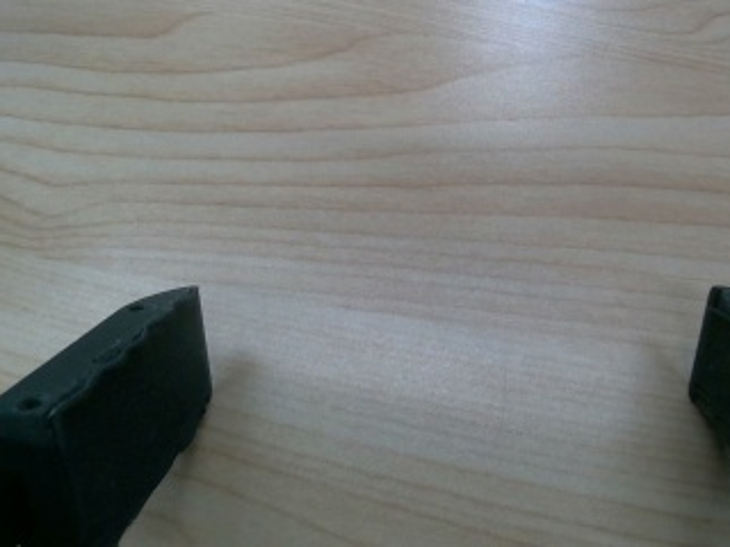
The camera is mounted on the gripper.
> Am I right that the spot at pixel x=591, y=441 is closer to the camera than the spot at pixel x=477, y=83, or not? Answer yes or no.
Yes.
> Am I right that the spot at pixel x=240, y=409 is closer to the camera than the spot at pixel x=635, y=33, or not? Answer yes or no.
Yes.
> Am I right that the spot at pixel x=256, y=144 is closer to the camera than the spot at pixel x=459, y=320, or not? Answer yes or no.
No.
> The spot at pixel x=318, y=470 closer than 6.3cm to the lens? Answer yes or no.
No.
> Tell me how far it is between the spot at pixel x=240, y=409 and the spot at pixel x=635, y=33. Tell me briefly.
Estimated: 14.7cm.
